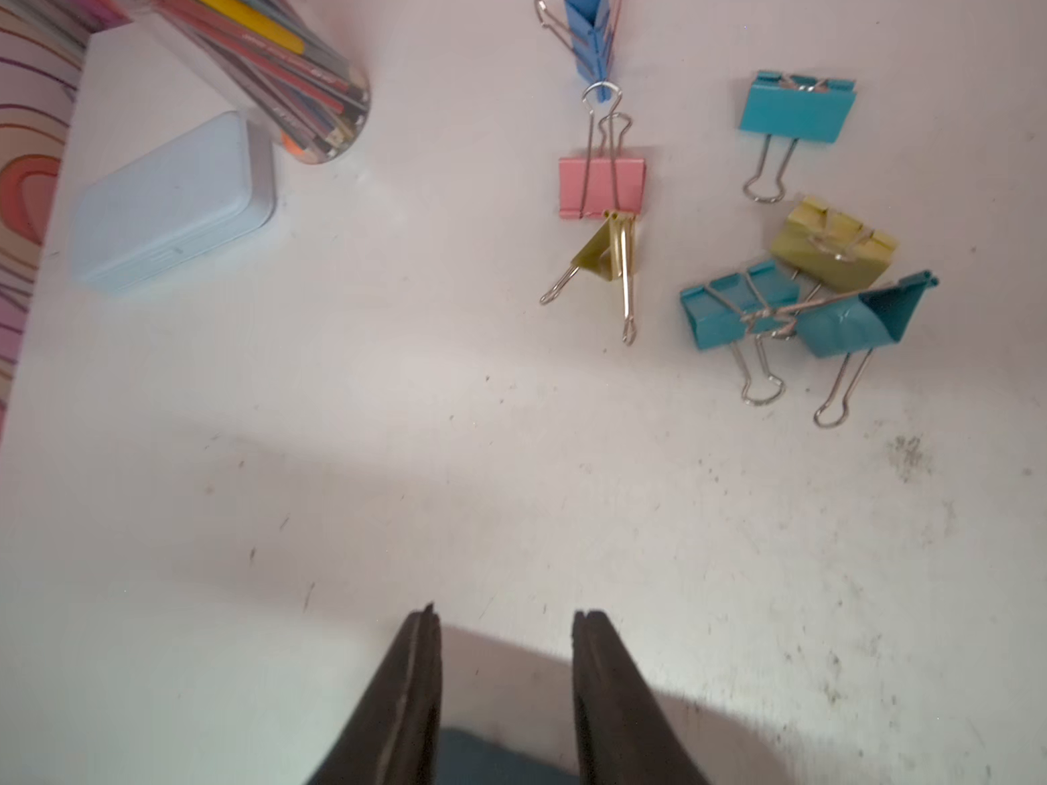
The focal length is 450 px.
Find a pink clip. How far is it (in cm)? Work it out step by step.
Position in the image: (569, 177)
Edges: (560, 188), (643, 187)
Span in the image = sqrt((643 - 560)^2 + (188 - 187)^2) = 83 px
Real span: about 5.1 cm
Distance = focal length * real span / span in the image = 450 * 5.1 / 83 = 27.7 cm
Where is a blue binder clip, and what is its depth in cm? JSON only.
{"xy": [798, 105], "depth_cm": 24.1}
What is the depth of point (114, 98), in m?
0.457
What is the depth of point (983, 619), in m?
0.204
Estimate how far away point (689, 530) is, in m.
0.244
